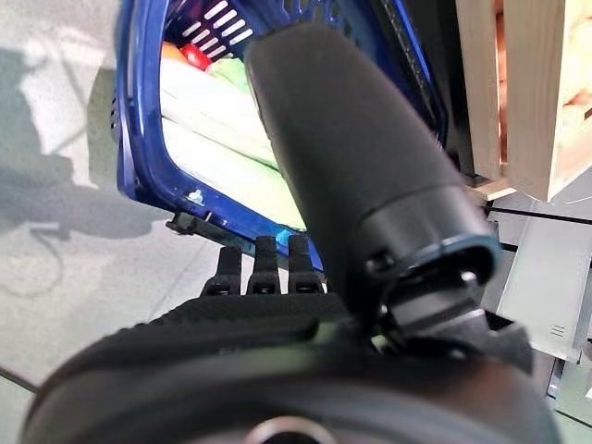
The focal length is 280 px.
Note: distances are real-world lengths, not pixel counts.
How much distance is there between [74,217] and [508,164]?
0.658m

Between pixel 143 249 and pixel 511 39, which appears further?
pixel 143 249

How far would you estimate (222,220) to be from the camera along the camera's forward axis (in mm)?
214

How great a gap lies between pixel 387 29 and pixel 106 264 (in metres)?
0.521

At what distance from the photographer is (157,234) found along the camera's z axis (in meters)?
0.494

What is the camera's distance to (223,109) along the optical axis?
1.167ft

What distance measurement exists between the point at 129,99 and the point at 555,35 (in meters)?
0.387

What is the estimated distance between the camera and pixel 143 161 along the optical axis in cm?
16.3

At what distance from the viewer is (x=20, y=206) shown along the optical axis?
1.215ft

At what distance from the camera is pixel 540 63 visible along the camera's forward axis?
301 millimetres

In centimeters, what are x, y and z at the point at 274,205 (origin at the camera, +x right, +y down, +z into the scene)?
(-2.7, -1.7, 42.9)

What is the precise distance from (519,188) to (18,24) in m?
0.726

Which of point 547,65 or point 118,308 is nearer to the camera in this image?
point 547,65

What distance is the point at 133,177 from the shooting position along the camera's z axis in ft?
0.559

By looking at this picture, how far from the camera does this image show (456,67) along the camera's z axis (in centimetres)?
40.0

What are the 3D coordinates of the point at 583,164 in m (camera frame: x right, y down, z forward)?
(0.404, -0.073, 0.384)

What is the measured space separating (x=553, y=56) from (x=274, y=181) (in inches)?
13.62

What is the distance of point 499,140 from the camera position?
41.6 cm

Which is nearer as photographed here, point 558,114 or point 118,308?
point 558,114

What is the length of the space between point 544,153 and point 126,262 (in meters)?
0.637

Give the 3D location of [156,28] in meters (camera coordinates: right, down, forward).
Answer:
(-0.072, -0.100, 0.149)
